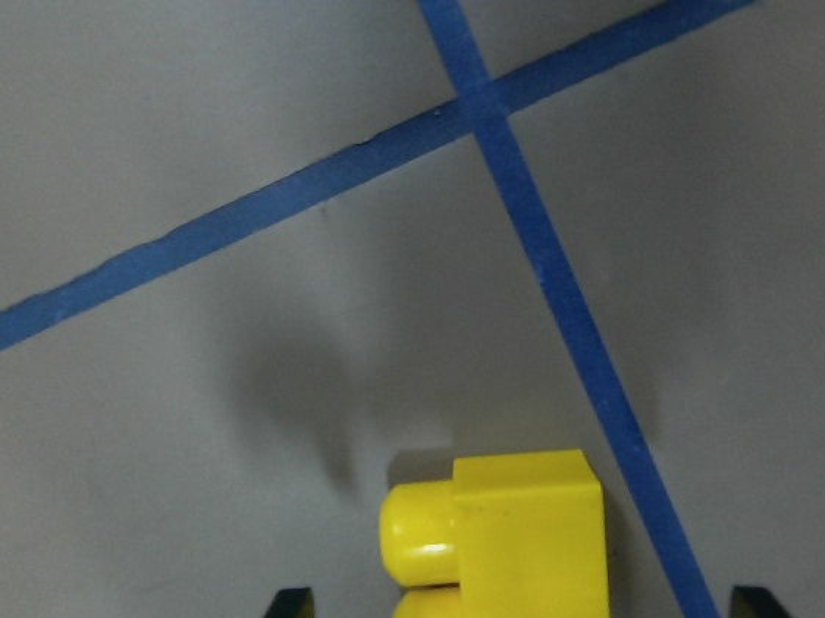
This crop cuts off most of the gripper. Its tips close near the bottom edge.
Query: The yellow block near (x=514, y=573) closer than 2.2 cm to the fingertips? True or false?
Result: true
